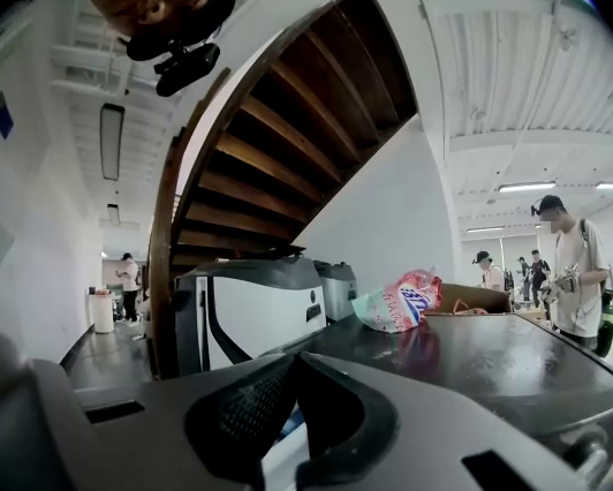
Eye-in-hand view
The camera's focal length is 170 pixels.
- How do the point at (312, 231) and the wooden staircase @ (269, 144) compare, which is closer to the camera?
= wooden staircase @ (269, 144)
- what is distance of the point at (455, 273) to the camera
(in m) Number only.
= 1.304
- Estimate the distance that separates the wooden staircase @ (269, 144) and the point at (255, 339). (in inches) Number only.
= 53.2
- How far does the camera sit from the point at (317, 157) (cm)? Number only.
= 153.8
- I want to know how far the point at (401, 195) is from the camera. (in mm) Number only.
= 1624
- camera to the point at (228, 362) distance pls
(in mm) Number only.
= 503
